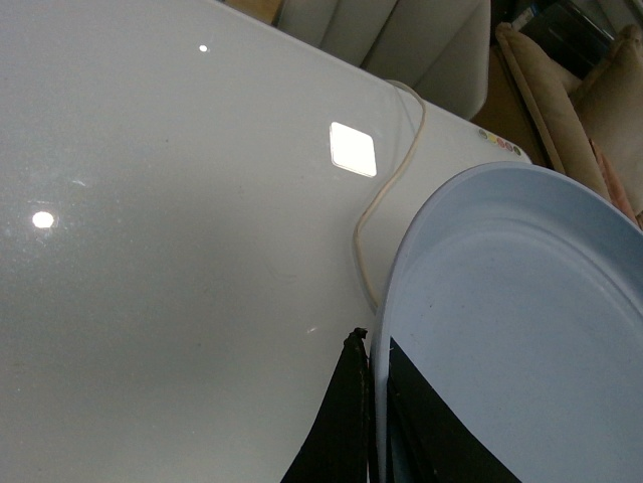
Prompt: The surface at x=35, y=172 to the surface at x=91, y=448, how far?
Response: 22.5 cm.

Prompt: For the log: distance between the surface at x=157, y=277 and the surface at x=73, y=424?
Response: 12.3 cm.

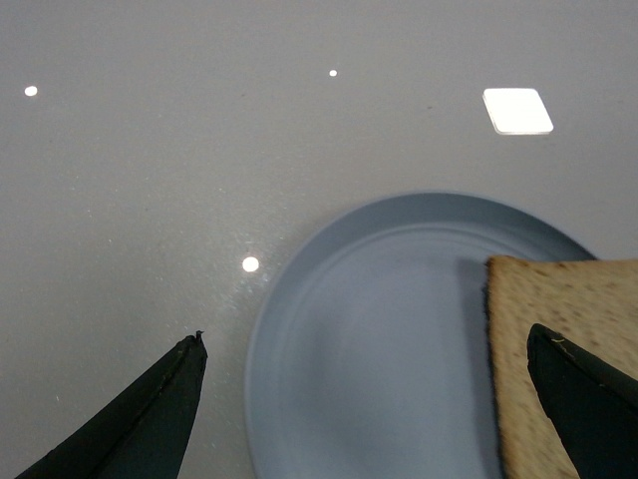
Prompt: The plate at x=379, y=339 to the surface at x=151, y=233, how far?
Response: 14.5 cm.

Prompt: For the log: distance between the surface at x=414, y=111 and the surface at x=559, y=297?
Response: 17.1 cm.

